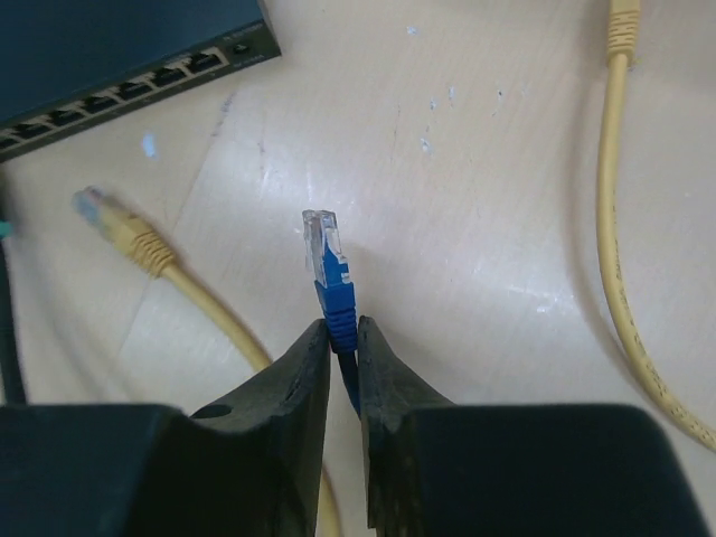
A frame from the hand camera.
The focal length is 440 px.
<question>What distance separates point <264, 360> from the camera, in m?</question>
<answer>0.174</answer>
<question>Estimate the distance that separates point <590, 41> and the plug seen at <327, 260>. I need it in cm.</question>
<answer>13.4</answer>
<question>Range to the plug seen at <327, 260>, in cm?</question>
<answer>12.8</answer>
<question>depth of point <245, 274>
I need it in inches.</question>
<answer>7.0</answer>
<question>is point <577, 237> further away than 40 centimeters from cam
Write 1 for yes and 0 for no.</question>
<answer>0</answer>
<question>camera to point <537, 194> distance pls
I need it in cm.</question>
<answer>16.8</answer>
